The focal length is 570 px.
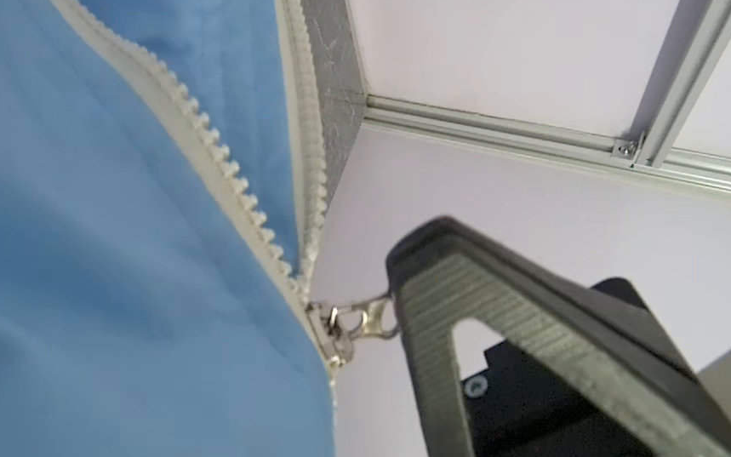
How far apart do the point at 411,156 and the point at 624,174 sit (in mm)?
284

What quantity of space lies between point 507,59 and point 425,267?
2.370 ft

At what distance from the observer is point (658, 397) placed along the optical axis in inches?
4.37

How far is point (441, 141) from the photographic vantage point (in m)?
0.90

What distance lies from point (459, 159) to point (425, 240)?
789mm

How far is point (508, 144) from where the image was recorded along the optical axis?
2.853 feet

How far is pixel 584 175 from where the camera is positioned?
845 millimetres

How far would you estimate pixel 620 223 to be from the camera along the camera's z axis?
81.4cm

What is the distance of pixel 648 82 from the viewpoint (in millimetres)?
744

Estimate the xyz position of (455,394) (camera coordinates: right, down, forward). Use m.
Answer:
(0.017, 0.031, 0.115)

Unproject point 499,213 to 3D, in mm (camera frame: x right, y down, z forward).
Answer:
(182, -14, 841)

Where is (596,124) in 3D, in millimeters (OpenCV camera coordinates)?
(299, -122, 830)

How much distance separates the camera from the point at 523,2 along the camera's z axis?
0.70m

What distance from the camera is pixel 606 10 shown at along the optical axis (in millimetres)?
681

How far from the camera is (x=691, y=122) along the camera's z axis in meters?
0.76
